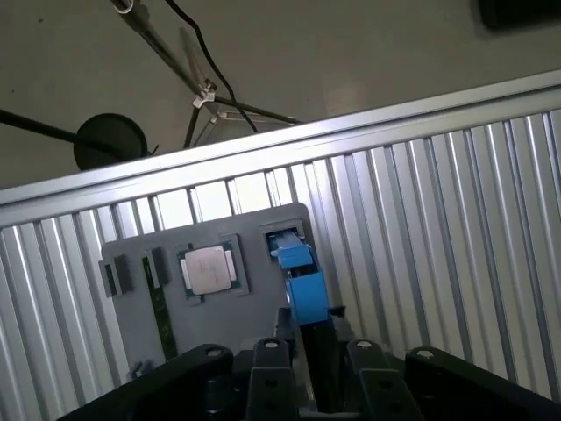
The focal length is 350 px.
- Between the surface at 121,168 and the surface at 454,320, what's the distance? Use a full sentence.
- Taking depth into account, the surface at 121,168 and the surface at 454,320 are 364 mm apart.
- Can you see whether the surface at 50,146 or the surface at 121,168 is farther from the camera? Use a full sentence.
- Checking the surface at 50,146 against the surface at 121,168, the farther from the camera turns out to be the surface at 50,146.
- Along the viewing direction, how far away is the small square silver processor chip at 208,268? Use a full sentence.
- The camera sees the small square silver processor chip at 208,268 at a depth of 325 mm.
- Using depth, how far is the surface at 22,190 from the small square silver processor chip at 208,268? Reply in plain English.
- Straight-line distance, the surface at 22,190 to the small square silver processor chip at 208,268: 205 mm.
- Is the surface at 22,190 in front of the surface at 113,110, as seen from the camera? Write 1 for yes and 0 for no.
- 1
- Kindly provide the distance between the surface at 50,146 and the surface at 443,202. Use a full sentence.
- As the crow flies, the surface at 50,146 to the surface at 443,202 is 1246 mm.
